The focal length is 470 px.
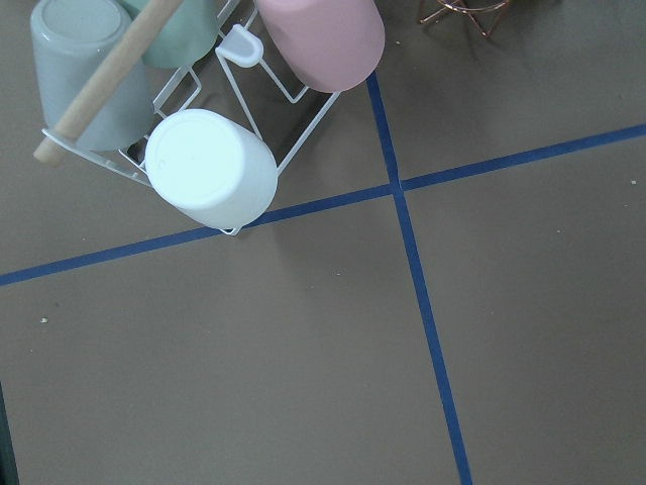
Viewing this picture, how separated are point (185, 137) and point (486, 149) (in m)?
0.268

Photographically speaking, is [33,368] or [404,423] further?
[33,368]

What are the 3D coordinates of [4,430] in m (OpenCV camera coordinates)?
(-0.299, 0.174, 0.436)

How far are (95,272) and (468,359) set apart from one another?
1.141ft

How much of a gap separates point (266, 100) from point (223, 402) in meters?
0.277

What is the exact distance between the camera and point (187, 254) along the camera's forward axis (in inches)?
16.98

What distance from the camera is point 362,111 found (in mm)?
425

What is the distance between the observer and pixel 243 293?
0.426 m

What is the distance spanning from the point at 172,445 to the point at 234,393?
7.4cm

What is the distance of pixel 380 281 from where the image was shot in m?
0.417

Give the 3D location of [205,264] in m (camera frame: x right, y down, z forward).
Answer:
(-0.108, 0.017, 0.430)

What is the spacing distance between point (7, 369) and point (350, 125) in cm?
39.3

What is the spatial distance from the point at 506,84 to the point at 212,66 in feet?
0.875

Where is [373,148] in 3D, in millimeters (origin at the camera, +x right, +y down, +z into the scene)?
(45, -88, 423)

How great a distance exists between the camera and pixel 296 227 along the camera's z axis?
42.5cm

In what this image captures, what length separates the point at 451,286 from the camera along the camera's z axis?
41.2cm

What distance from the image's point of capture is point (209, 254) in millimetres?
430

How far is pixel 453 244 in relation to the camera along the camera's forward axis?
1.357ft

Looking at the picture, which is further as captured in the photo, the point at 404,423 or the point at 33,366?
the point at 33,366

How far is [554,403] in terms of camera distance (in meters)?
0.401
